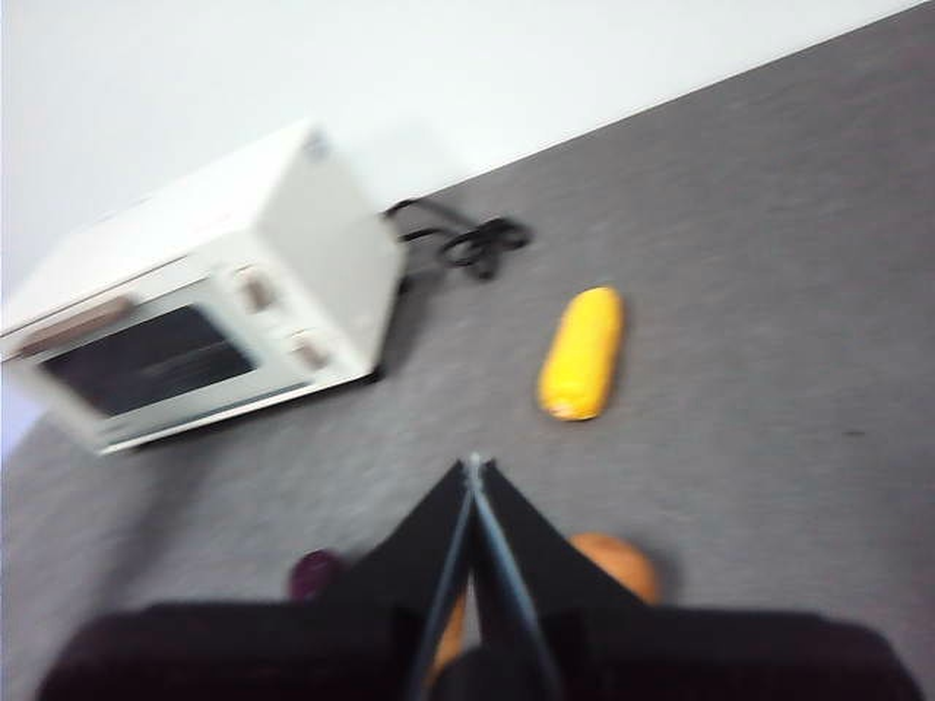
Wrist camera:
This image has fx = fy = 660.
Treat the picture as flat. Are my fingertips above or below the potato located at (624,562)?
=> In the picture, the fingertips are above the potato located at (624,562).
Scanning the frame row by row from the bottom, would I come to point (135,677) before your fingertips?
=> Yes.
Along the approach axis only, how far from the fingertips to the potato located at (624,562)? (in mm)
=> Approximately 165 mm.
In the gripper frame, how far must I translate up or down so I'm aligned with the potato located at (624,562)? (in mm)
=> Target offset 157 mm down.
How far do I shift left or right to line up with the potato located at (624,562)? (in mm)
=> About 76 mm right, I think.
